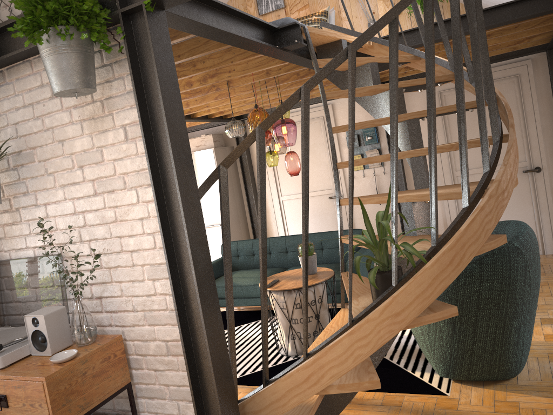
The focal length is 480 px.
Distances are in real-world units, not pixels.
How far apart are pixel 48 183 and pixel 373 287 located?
5.48 feet

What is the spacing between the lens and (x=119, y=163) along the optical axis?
7.16 ft

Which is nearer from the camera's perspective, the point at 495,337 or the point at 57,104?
the point at 57,104

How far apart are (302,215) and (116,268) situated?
36.8 inches

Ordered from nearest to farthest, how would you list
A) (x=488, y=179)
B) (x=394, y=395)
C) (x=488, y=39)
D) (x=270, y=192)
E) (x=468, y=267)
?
(x=488, y=179)
(x=468, y=267)
(x=394, y=395)
(x=488, y=39)
(x=270, y=192)

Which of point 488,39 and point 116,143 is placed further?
point 488,39

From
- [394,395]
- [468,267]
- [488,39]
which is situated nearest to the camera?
[468,267]

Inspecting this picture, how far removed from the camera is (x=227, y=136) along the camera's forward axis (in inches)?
290

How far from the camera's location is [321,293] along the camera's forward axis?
3.96 metres

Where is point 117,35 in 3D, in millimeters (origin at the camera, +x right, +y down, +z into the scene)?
(-695, -663, 2100)

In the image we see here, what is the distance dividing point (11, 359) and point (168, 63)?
57.3 inches

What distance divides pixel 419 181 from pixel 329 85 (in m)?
3.12

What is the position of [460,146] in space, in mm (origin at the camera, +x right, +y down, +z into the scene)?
(854, -187, 2215)

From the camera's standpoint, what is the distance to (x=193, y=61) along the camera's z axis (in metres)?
3.50

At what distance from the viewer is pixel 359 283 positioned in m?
2.70

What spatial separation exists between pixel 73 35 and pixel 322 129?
5026 mm

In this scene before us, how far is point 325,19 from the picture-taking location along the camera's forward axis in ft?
19.8

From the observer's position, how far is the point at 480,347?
2977 millimetres

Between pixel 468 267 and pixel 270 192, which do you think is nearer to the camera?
pixel 468 267

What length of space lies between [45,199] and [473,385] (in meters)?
2.81

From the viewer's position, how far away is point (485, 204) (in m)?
2.14

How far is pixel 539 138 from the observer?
5.59 m

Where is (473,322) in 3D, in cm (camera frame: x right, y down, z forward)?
(121, 84, 295)
